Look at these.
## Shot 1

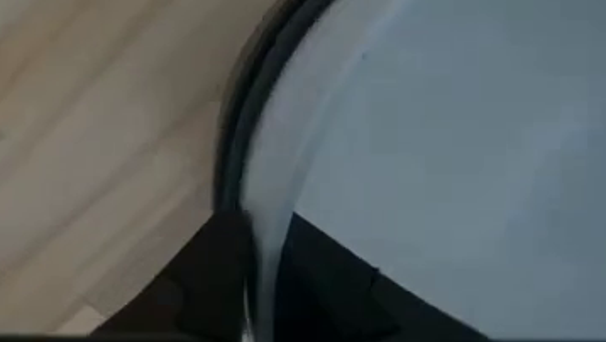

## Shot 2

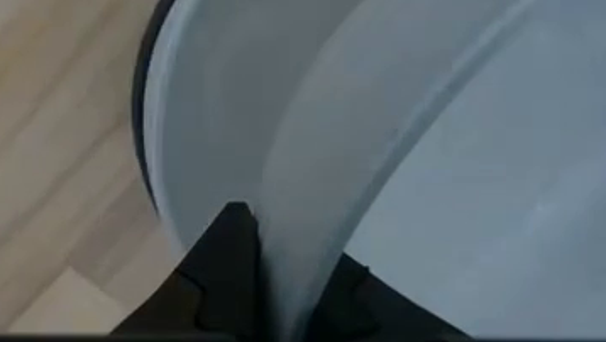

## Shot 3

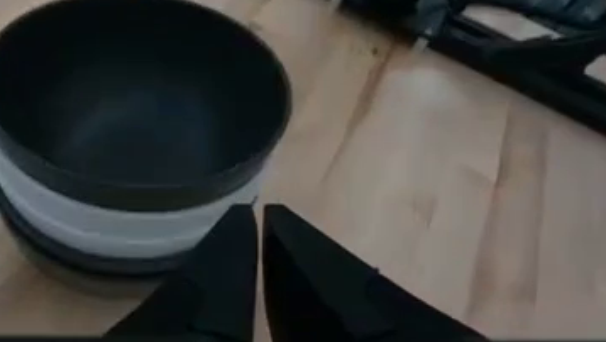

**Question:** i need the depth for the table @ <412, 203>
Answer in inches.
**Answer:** 19.0 inches.

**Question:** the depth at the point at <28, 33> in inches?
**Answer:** 10.3 inches.

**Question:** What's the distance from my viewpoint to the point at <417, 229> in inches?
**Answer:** 18.3 inches.

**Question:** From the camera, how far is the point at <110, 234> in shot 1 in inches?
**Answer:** 7.9 inches.

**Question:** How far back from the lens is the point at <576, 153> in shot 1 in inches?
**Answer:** 5.9 inches.

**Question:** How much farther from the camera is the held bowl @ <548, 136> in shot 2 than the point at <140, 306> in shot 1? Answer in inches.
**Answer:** 2.9 inches.

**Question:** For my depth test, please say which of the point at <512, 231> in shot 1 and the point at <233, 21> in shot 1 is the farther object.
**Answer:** The point at <233, 21> in shot 1.

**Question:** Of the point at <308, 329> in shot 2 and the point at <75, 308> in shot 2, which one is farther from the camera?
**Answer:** The point at <75, 308> in shot 2.

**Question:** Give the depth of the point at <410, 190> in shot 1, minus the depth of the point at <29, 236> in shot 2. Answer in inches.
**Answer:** -4.1 inches.

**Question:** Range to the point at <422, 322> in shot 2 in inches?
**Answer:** 2.6 inches.

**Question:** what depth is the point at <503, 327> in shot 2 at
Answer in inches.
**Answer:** 6.0 inches.

